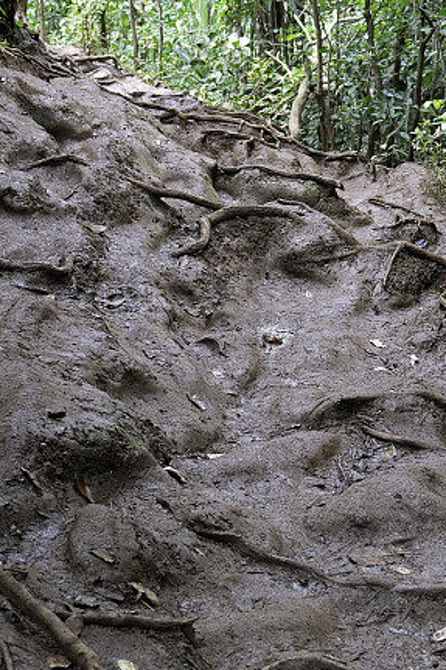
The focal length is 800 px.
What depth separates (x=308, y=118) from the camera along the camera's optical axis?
42.1 ft

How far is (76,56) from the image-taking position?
12.3 metres

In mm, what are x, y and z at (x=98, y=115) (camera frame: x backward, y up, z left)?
(-7997, 2059, 1163)

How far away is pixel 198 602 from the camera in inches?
138

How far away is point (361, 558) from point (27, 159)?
4519 millimetres

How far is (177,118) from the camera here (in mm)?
9483

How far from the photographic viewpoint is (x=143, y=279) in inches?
246

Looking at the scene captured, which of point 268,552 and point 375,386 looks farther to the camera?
point 375,386

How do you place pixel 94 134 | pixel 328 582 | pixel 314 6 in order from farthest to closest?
1. pixel 314 6
2. pixel 94 134
3. pixel 328 582

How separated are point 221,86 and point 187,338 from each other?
8.41 metres

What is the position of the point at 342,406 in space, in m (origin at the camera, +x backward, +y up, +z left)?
(-5.26, -0.48, -0.80)

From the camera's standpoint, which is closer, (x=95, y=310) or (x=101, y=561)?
(x=101, y=561)

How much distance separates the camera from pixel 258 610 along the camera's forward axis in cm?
349

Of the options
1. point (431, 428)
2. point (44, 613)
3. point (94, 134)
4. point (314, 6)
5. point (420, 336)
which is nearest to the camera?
point (44, 613)

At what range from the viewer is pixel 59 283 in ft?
18.8

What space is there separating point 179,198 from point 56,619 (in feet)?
16.2

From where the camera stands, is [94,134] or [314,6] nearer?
[94,134]

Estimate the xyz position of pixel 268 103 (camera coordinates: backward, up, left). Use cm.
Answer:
(-1296, 359, -73)

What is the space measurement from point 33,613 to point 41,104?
18.8 ft

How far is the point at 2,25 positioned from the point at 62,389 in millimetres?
5904

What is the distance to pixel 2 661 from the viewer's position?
2651 millimetres

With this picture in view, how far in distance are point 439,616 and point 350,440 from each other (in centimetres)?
158

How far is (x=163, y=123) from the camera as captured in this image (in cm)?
938
